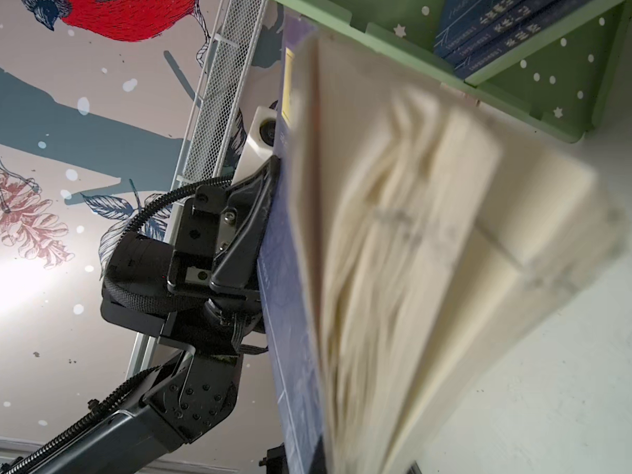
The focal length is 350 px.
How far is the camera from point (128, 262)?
0.978ft

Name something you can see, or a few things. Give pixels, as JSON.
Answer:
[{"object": "pages", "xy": [424, 265]}]

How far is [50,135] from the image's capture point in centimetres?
60.7

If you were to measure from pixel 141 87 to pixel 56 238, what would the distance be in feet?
0.882

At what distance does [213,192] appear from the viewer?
252 millimetres

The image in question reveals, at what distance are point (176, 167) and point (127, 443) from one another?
420 millimetres

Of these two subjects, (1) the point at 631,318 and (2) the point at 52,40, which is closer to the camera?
(1) the point at 631,318

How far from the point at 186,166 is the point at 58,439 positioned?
0.371m

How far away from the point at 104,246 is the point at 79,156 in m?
0.138

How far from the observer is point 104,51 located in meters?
0.597

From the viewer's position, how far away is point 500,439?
0.278 meters

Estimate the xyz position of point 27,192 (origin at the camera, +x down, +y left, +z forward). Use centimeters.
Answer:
(-6.4, 44.9, 61.6)

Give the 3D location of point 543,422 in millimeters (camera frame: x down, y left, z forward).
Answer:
(130, -171, 244)

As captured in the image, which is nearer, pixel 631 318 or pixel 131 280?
pixel 631 318

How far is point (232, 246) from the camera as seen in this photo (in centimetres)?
21.6

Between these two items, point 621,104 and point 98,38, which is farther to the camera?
point 98,38

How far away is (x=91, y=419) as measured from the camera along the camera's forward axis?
0.336 m

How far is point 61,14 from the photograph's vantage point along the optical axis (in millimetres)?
585
